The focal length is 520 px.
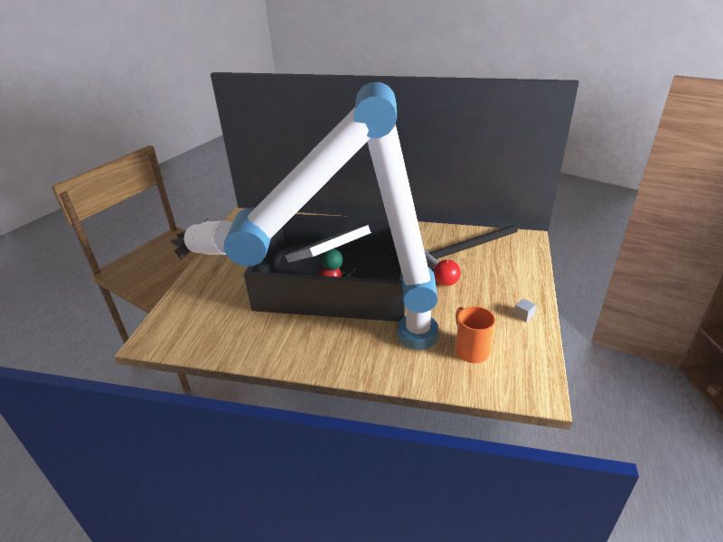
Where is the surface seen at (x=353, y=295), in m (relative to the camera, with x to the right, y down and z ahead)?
(-0.019, 0.061, 1.276)

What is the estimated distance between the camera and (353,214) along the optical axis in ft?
5.824

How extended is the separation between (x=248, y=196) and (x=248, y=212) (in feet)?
3.013

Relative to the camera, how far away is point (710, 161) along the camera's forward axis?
1684mm

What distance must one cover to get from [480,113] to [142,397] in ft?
3.779

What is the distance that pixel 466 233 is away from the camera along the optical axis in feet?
5.302

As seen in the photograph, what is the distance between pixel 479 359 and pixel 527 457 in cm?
46.2

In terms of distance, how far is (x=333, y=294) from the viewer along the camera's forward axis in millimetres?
1283

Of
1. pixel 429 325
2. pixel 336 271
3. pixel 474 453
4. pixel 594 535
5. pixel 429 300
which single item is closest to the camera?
pixel 474 453

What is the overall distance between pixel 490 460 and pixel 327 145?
1.870ft

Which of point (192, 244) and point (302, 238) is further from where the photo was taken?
point (302, 238)

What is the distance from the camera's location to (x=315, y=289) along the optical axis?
1282mm

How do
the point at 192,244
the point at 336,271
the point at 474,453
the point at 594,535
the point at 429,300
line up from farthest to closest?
1. the point at 336,271
2. the point at 429,300
3. the point at 192,244
4. the point at 594,535
5. the point at 474,453

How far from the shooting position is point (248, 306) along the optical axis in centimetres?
137.5

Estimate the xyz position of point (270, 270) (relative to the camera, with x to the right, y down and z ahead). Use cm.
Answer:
(-25.4, -0.1, 145.2)

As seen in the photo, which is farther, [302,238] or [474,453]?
[302,238]

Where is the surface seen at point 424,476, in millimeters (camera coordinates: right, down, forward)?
(96, 314, 792)

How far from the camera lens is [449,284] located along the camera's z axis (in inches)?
54.44

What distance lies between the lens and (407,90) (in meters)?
1.488

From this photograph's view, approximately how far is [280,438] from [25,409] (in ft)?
1.605

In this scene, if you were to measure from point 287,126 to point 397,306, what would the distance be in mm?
723

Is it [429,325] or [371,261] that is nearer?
[429,325]

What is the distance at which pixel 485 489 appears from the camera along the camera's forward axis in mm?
778
